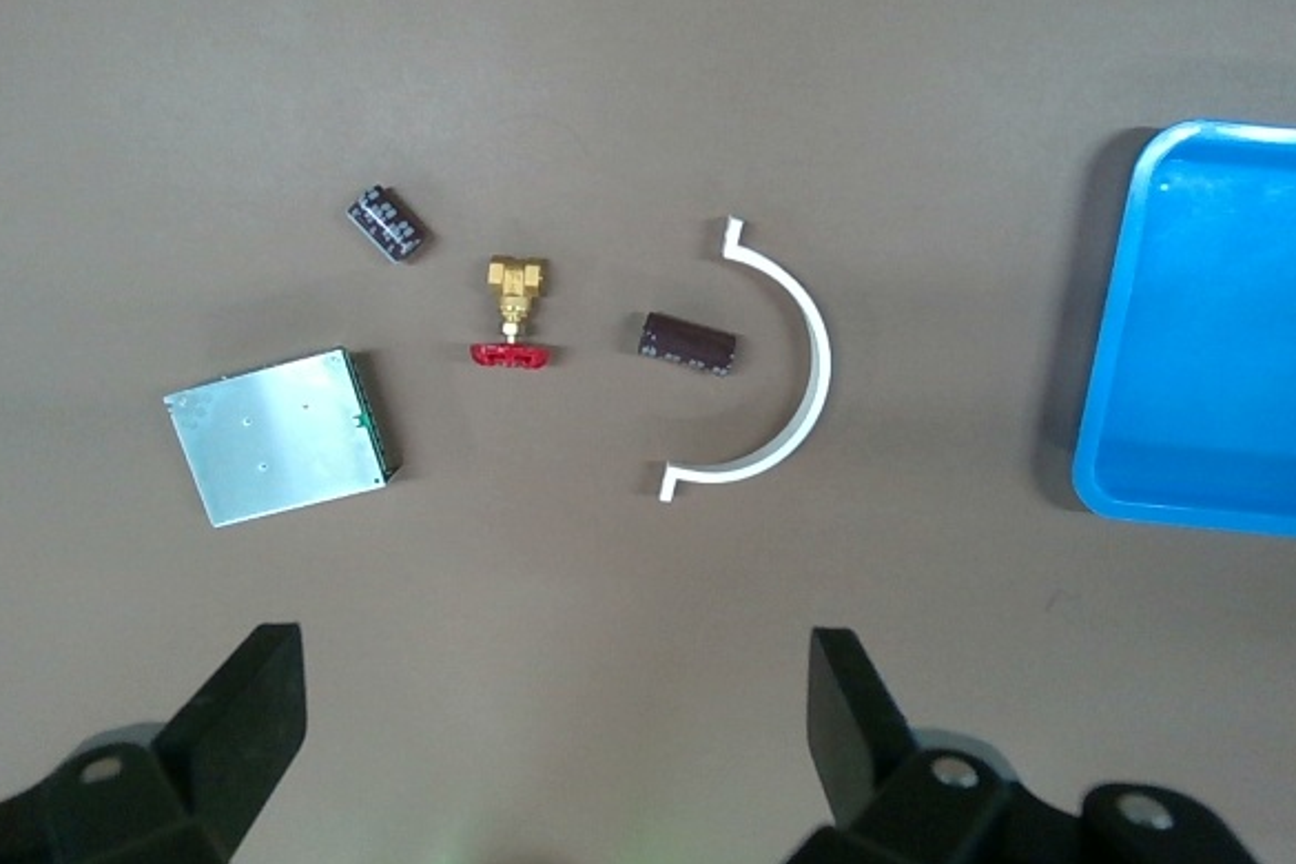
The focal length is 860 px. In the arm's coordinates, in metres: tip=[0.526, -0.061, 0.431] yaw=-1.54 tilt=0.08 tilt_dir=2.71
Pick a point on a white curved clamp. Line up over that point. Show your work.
White curved clamp: pixel (752, 464)
Spot straight below the gripper: (616, 342)
Error right in the image ≈ 0.091 m
Error up in the image ≈ -0.082 m
Image right, in the arm's axes = (cos(yaw), sin(yaw)) = (cos(-1.54), sin(-1.54)) = (0.031, -1.000)
Image up, in the arm's axes = (-sin(yaw), cos(yaw)) = (1.000, 0.031)
Move = error right × image right + error up × image up = 0.091 × (0.031, -1.000) + (-0.082) × (1.000, 0.031) = (-0.079, -0.094) m
Target = tip + move = (0.526, -0.061) + (-0.079, -0.094) = (0.447, -0.155) m
Length of the move = √((-0.079)² + (-0.094)²) = 0.123 m
Lined up to begin with (within 0.02 m)? 0.123 ≥ 0.02, so no
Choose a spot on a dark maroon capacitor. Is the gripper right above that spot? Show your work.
Dark maroon capacitor: pixel (698, 346)
Spot straight below the gripper: (616, 342)
Error right in the image ≈ 0.055 m
Error up in the image ≈ 0.000 m
Image right, in the arm's axes = (cos(yaw), sin(yaw)) = (cos(-1.54), sin(-1.54)) = (0.031, -1.000)
Image up, in the arm's axes = (-sin(yaw), cos(yaw)) = (1.000, 0.031)
Move = error right × image right + error up × image up = 0.055 × (0.031, -1.000) + 0.000 × (1.000, 0.031) = (0.002, -0.055) m
Target = tip + move = (0.526, -0.061) + (0.002, -0.055) = (0.528, -0.116) m
Length of the move = √(0.002² + (-0.055)²) = 0.055 m
Lined up (within 0.02 m)? 0.055 ≥ 0.02, so no
